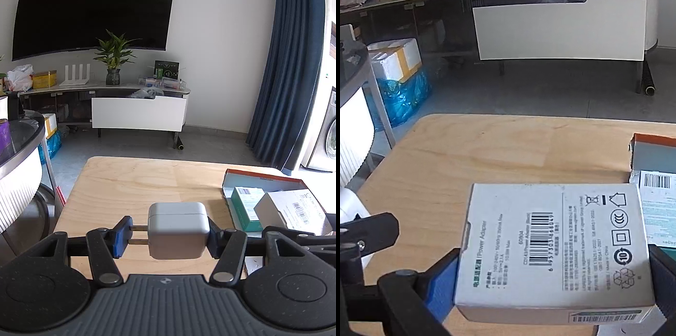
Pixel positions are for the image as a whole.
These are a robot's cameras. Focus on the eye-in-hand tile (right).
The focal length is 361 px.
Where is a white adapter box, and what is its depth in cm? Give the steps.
Position in the image: (556, 249)
Opposite edges: (460, 254), (648, 253)
Apparent size = √((648 - 460)² + (254 - 253)²) = 188 px
Real size ≈ 6.4 cm
Distance from the camera = focal length × real size / apparent size = 361 × 6.4 / 188 = 12.3 cm
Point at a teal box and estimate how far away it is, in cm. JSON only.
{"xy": [675, 215], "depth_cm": 30.4}
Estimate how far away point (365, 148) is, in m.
0.739
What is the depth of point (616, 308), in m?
0.106
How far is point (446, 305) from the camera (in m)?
0.103
